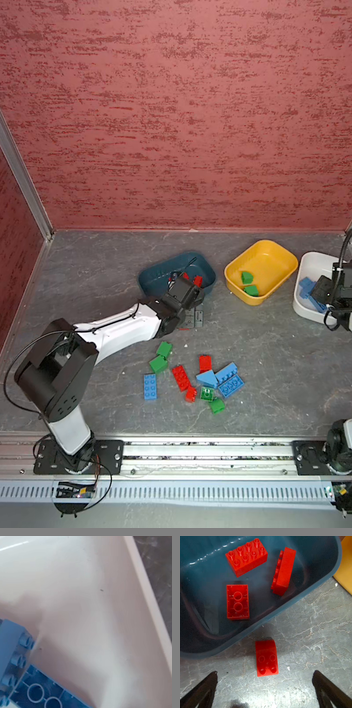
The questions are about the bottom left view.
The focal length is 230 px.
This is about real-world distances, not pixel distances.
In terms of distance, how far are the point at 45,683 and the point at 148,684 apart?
73 millimetres

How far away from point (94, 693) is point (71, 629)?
54 mm

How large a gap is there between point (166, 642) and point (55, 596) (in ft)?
0.359

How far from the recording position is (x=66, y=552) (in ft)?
0.767

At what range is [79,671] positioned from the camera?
0.203 meters

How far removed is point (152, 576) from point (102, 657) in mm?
85

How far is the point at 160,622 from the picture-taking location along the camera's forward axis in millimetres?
150

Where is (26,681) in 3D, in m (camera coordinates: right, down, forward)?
(-0.048, 0.044, 0.179)

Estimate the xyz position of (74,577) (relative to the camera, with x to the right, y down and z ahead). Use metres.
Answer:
(-0.014, -0.041, 0.228)

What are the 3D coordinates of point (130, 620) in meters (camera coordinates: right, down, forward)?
(0.031, -0.002, 0.189)

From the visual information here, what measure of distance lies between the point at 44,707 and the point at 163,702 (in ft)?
0.261

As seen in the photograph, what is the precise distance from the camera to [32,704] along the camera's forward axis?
0.573 ft

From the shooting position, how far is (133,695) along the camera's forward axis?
0.643ft

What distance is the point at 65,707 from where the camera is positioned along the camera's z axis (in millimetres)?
173

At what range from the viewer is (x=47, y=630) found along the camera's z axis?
0.211 meters

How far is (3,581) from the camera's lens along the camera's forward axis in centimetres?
22.4

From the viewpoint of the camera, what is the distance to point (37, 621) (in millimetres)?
214

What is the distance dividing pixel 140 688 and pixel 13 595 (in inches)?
5.29
